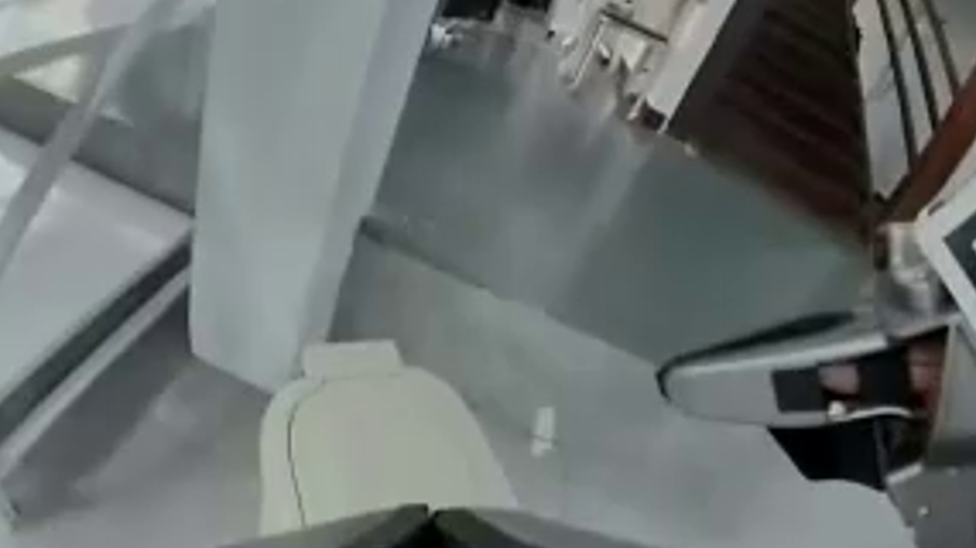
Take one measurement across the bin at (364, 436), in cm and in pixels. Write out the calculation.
True size ≈ 20.5 cm
Edge pixels: (258, 443), (473, 417)
Size in pixels = sqrt((473 - 258)^2 + (443 - 417)^2) = 217 px
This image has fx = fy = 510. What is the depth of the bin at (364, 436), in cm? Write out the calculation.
Depth = focal length * true size / size in pixels = 510 * 20.5 / 217 = 48.2 cm
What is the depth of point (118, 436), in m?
0.758
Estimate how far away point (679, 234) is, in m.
1.448
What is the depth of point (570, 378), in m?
0.973
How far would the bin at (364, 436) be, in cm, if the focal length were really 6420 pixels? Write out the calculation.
Depth = focal length * true size / size in pixels = 6420 * 20.5 / 217 = 606.5 cm
